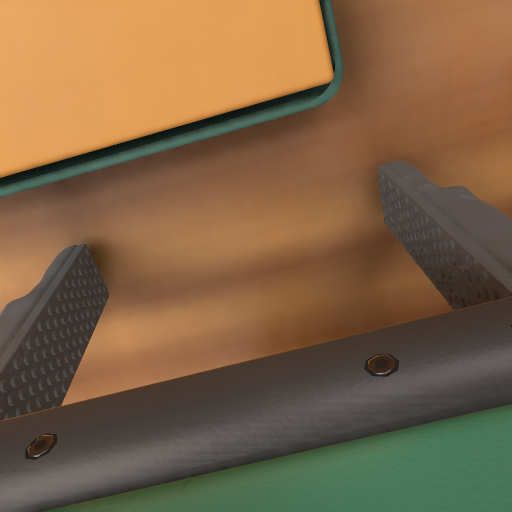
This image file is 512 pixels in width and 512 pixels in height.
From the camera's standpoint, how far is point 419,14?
0.165m

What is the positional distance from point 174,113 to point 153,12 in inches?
1.00

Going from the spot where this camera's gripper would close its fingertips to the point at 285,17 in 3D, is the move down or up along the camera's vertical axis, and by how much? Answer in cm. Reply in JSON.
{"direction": "up", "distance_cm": 5.4}

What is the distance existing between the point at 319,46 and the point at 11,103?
8.5 cm

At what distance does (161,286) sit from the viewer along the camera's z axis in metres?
0.199

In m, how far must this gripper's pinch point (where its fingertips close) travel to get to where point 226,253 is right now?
0.013

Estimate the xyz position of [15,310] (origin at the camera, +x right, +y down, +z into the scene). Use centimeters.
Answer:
(-7.1, 1.6, 14.3)

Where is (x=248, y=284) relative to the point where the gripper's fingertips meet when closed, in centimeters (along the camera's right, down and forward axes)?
(0.4, 2.0, 1.4)

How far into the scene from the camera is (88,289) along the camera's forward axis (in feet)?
0.573

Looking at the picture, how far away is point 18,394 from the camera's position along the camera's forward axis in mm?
119

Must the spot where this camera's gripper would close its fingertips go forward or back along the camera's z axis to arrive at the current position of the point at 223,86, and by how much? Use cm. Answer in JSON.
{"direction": "back", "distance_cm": 5.2}

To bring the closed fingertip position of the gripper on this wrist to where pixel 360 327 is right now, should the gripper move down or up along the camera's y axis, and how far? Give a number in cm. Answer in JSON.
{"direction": "down", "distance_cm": 3.9}

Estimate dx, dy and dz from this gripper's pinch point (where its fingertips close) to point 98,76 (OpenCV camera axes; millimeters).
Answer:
(-35, -40, -54)

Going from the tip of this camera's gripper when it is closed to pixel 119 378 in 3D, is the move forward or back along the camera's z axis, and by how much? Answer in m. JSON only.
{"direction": "forward", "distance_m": 0.029}

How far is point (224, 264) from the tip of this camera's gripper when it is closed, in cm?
1.7

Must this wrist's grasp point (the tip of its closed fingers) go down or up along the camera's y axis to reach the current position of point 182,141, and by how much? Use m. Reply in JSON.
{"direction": "up", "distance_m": 0.025}

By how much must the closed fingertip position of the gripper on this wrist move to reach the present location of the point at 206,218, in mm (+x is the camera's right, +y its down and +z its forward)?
(-12, -6, 3)

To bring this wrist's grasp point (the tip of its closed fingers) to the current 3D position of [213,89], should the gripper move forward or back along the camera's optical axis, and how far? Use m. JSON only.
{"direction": "back", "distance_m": 0.052}

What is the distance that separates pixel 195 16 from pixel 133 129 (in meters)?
0.034

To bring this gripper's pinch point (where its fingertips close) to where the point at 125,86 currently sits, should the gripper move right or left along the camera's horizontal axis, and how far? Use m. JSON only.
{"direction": "left", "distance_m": 0.028}
